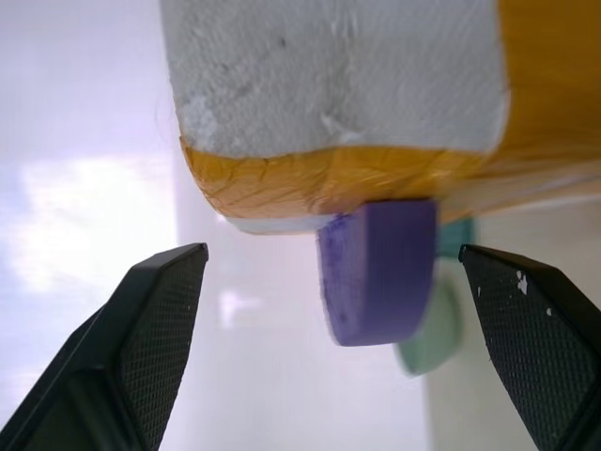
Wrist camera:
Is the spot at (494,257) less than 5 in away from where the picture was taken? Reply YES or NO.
YES
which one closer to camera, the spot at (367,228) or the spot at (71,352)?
spot at (71,352)
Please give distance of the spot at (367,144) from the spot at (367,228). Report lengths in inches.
1
